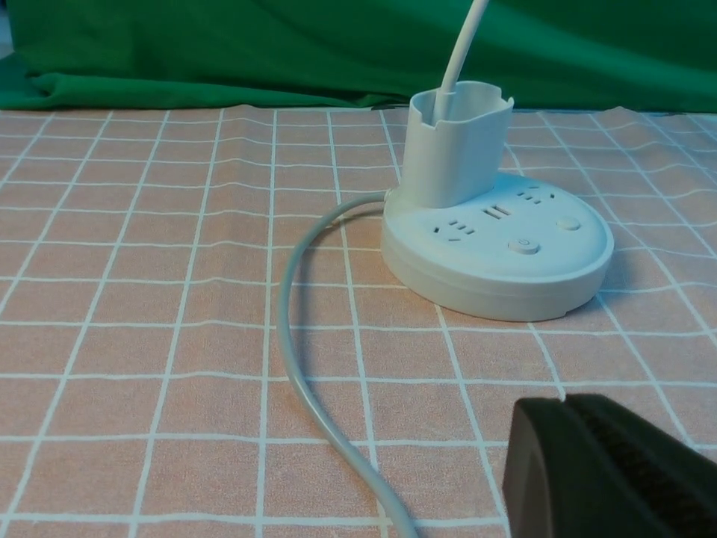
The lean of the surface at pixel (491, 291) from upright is 3°.
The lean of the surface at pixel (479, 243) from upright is 89°.
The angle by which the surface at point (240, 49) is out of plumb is 4°.
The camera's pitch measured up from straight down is 56°.
